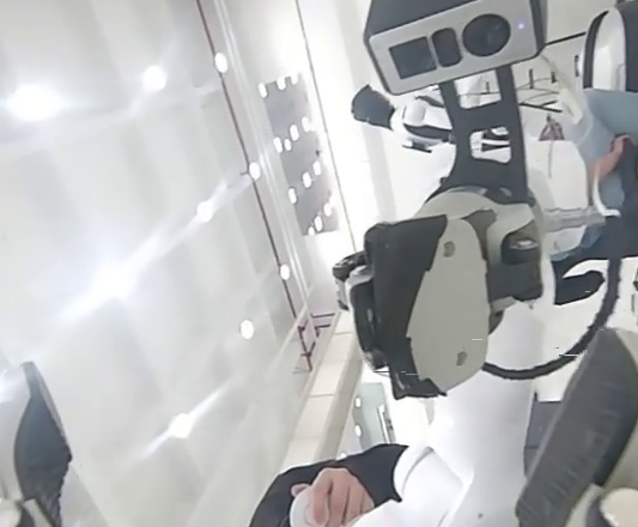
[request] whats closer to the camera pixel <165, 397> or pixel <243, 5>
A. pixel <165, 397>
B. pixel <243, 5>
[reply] A
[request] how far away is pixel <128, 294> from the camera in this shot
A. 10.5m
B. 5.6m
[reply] B
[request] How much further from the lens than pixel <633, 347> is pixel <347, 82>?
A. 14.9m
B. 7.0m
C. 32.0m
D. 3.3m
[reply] B
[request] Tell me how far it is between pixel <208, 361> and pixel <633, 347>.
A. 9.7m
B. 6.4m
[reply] B
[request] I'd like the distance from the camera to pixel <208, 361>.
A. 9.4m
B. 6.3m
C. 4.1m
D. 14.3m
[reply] B
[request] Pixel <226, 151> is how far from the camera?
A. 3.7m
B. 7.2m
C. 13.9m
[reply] B
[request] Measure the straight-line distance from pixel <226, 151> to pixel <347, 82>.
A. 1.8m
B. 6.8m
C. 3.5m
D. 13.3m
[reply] A
